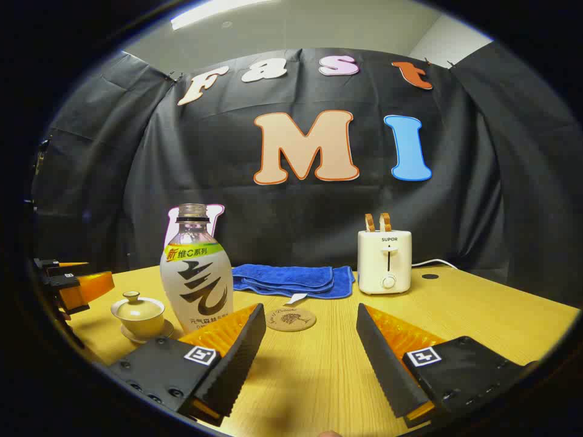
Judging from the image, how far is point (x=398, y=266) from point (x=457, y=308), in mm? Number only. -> 174
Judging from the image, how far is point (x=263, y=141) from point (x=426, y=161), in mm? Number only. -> 609
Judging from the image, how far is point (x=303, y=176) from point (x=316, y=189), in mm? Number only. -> 68
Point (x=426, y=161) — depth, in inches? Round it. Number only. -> 21
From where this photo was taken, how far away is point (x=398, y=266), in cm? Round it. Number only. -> 36
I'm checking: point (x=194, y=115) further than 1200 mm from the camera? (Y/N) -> N
